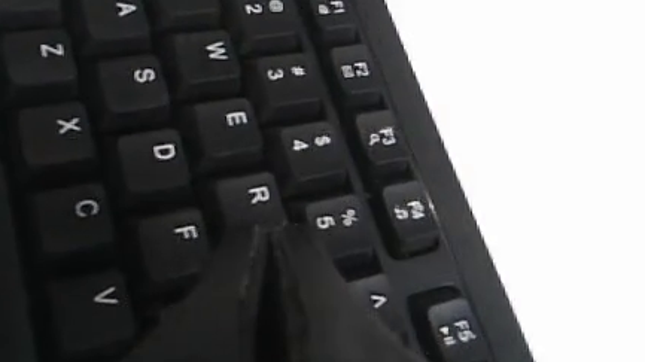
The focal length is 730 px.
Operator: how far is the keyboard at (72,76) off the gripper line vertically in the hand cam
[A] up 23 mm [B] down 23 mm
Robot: A
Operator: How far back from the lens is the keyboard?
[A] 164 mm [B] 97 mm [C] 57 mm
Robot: A
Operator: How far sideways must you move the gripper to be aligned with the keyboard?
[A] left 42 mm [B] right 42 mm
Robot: A
